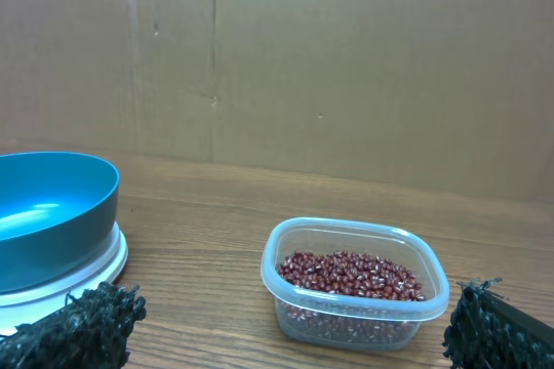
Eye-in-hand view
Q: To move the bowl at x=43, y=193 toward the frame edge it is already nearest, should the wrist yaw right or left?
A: right
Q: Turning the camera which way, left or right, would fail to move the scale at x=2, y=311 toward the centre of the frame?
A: right
